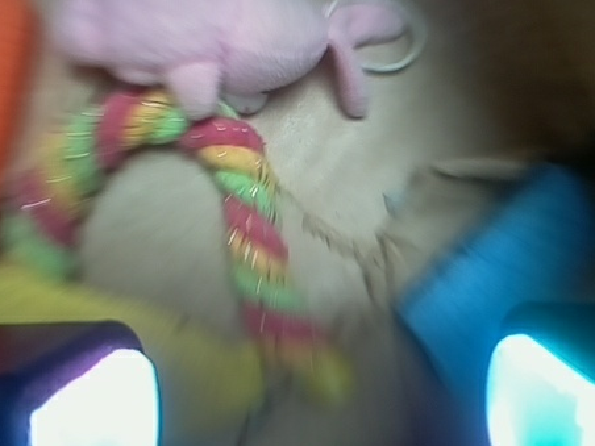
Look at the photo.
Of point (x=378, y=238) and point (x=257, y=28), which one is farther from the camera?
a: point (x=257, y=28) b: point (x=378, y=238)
b
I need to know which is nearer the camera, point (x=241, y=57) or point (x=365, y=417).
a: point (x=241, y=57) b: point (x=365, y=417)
a
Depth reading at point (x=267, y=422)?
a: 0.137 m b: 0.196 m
a
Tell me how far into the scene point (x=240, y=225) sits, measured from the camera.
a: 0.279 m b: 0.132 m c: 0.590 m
b
